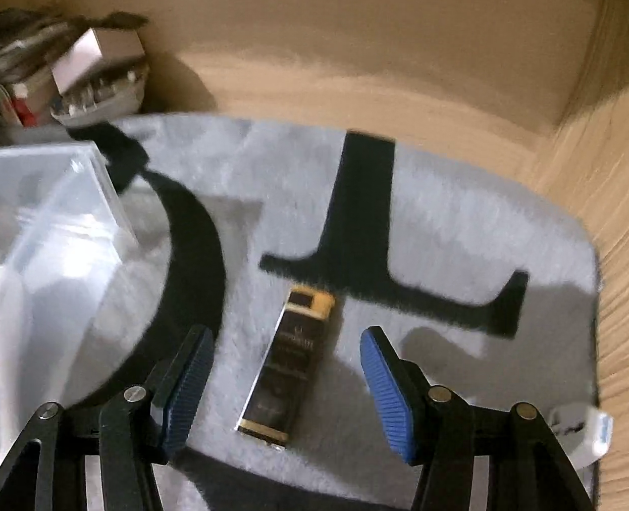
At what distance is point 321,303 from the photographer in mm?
154

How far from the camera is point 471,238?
7.76 inches

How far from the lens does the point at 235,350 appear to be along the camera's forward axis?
0.476 ft

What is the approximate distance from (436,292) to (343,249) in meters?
0.062

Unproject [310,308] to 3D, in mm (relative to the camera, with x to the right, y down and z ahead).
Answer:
(-2, 26, 153)

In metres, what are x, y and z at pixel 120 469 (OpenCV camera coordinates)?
(-0.039, 0.045, 0.044)

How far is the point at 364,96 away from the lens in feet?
0.887

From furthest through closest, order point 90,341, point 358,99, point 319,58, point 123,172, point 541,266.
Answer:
point 358,99 > point 319,58 > point 123,172 > point 541,266 > point 90,341

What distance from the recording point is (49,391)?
111mm

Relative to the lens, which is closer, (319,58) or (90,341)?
(90,341)

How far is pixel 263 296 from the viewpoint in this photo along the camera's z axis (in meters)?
0.164

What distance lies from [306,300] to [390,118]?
219 millimetres

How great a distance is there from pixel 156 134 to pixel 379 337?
0.806 feet

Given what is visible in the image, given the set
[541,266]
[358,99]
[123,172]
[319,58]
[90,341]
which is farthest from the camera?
[358,99]

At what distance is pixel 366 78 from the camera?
25.5cm

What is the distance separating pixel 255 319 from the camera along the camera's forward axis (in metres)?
0.156

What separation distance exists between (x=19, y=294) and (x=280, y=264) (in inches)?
7.00

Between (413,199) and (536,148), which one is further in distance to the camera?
(536,148)

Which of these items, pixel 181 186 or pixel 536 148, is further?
pixel 536 148

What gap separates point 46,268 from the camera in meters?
0.152

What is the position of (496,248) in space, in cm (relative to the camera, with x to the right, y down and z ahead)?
(13.0, -0.5, 19.4)

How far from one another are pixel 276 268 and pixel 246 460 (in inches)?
4.08

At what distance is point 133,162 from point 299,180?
138 mm
